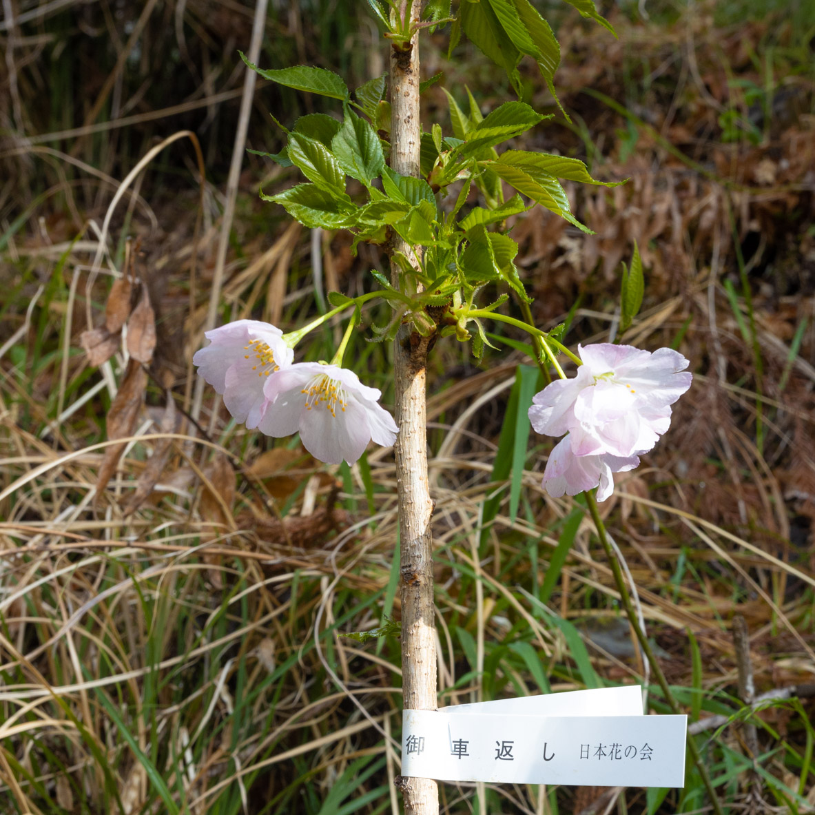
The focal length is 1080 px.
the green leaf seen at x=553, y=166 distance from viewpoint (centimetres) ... 30.9
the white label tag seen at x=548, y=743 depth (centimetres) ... 31.0
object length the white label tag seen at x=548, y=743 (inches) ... 3.2
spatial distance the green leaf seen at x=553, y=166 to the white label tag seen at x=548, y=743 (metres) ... 0.165
